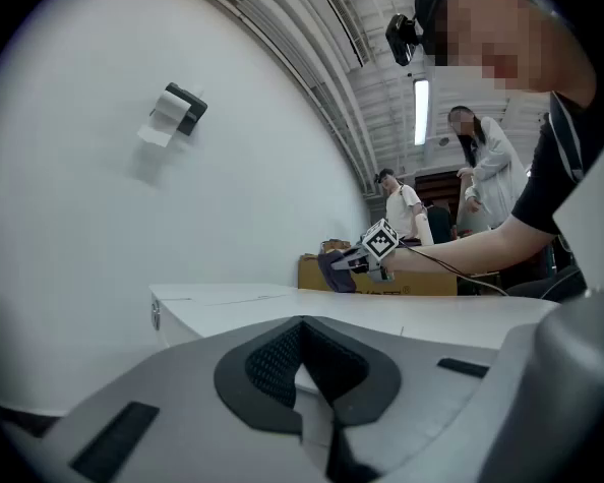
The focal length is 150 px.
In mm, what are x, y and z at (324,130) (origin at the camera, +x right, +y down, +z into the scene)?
(281, -1371, 1648)

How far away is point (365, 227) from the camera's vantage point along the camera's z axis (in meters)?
2.977

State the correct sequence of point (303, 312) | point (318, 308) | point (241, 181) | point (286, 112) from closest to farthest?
1. point (303, 312)
2. point (318, 308)
3. point (241, 181)
4. point (286, 112)

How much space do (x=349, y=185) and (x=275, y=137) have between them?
5.432 feet

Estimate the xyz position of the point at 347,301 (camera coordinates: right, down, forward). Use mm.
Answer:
(94, 125, 300)

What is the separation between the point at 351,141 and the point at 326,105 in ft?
2.520

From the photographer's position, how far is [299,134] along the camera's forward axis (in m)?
1.105

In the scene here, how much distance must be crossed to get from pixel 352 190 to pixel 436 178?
7.528 ft

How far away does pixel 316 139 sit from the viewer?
1390 mm

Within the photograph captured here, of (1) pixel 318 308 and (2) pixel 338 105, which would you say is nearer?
(1) pixel 318 308

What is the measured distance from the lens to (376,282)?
403mm

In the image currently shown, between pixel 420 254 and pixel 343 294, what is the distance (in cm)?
23.1

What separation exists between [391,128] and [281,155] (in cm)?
225.1

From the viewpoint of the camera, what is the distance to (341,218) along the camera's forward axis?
171.4 cm

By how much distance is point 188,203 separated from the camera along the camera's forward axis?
0.440m

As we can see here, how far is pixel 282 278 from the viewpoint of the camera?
80.1 cm

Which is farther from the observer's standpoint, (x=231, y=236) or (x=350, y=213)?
(x=350, y=213)

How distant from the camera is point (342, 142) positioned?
81.56 inches

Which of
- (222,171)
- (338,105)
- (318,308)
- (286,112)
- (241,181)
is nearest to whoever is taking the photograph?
(318,308)

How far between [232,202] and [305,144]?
0.929m

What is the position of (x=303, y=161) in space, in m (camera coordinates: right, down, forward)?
(0.012, -0.626, 1.114)

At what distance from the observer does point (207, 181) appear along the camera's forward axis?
1.645 feet

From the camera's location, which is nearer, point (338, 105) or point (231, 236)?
point (231, 236)
